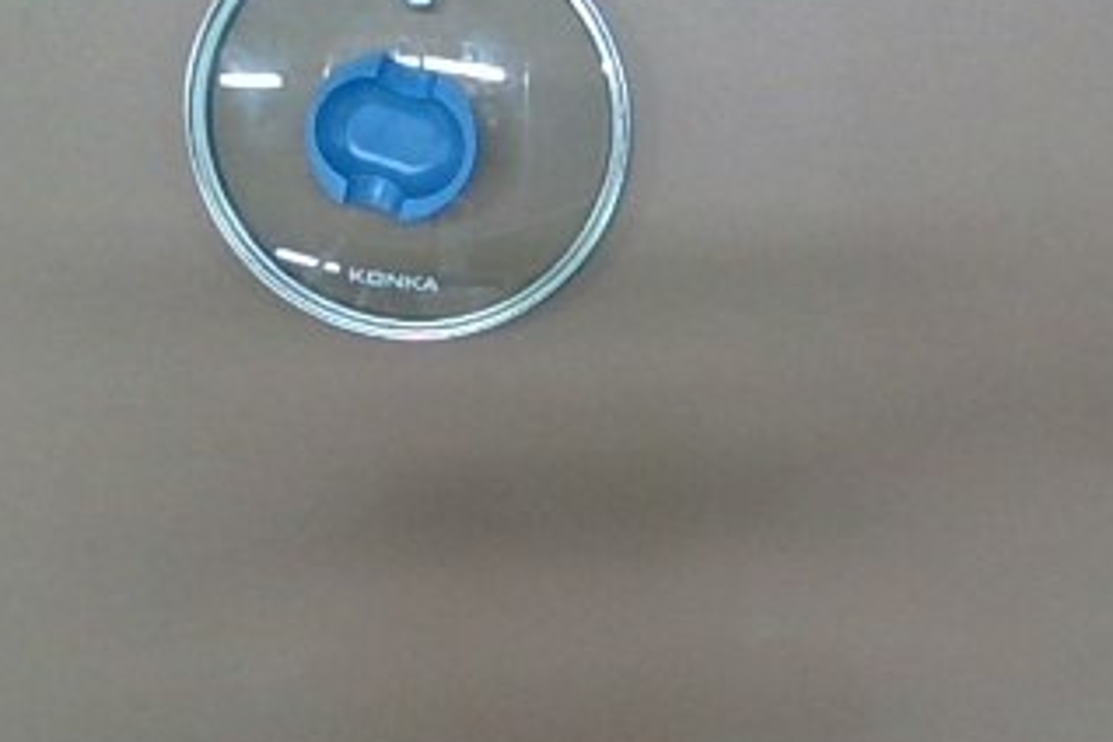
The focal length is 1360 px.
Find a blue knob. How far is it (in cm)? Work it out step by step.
Pixel: (386, 124)
Endpoints: (309, 109), (475, 165)
Size in pixels = √((475 − 309)² + (165 − 109)²) = 175 px
Real size ≈ 6.3 cm
Depth = focal length × real size ÷ size in pixels = 1360 × 6.3 ÷ 175 = 49.0 cm
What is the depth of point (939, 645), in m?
0.607
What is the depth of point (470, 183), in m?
0.538
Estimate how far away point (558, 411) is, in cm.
56.8
